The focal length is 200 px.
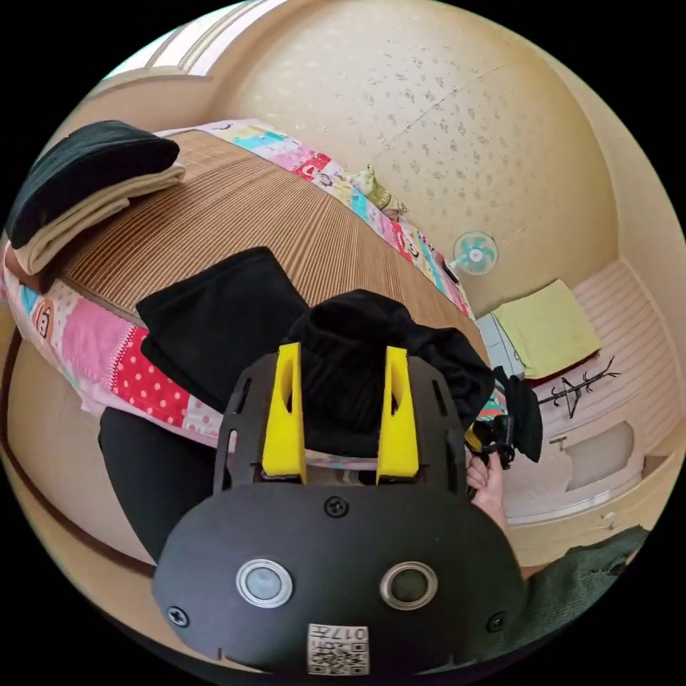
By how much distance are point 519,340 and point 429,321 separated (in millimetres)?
1809

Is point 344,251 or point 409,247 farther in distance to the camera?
point 409,247

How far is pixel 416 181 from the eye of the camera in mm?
1153

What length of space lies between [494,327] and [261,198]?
8.142 ft

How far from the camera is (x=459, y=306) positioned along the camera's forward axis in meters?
1.213

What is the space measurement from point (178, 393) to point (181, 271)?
20.1 centimetres

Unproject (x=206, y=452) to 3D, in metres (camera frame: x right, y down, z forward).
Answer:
(-0.189, 0.139, 0.215)

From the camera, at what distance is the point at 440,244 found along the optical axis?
155.5cm

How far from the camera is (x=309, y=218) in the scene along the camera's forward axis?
54.2cm

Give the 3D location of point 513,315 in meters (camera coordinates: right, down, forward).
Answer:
(1.917, -0.398, 1.815)

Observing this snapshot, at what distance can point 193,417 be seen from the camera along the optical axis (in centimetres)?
20.5

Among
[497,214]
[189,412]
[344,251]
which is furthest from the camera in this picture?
[497,214]

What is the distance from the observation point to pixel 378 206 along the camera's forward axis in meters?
1.131

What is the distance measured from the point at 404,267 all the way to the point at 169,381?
93.0cm

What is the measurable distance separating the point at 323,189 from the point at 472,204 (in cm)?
134.3

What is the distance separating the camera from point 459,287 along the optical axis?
58.77 inches

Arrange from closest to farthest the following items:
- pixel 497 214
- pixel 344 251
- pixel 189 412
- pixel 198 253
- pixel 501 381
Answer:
pixel 189 412, pixel 198 253, pixel 344 251, pixel 501 381, pixel 497 214

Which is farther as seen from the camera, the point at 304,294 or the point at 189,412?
the point at 304,294

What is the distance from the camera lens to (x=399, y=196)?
127.7 centimetres

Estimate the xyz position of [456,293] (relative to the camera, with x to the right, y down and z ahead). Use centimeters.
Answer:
(83.4, -42.7, 134.8)

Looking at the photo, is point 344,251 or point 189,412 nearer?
point 189,412

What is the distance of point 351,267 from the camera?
55.9cm

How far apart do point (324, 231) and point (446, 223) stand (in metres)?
1.432
